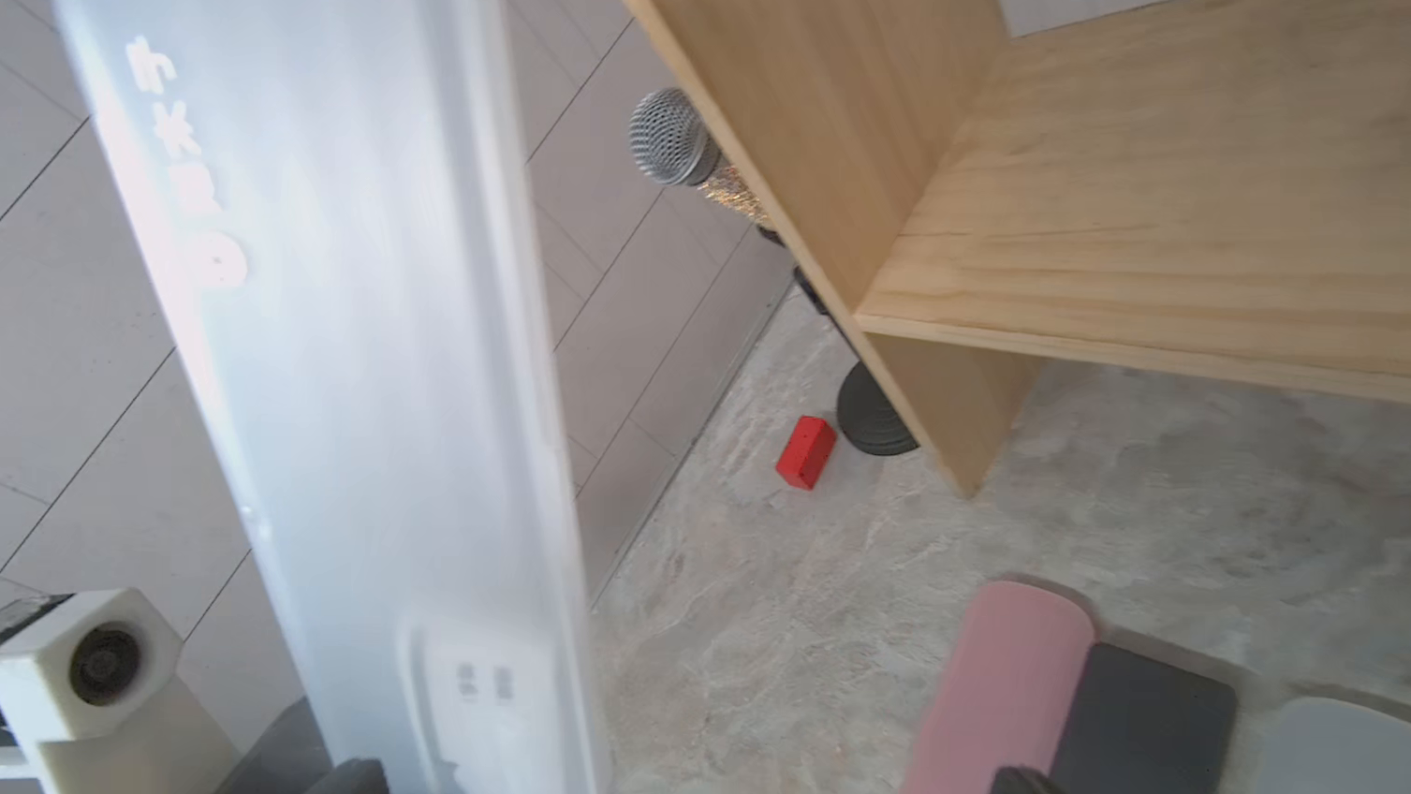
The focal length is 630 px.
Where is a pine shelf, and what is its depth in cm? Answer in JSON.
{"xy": [1224, 207], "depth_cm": 25.2}
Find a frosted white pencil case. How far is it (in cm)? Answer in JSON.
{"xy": [337, 323], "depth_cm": 11.7}
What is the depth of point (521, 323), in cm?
11.7
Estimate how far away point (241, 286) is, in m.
0.115
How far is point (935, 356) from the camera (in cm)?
41.6
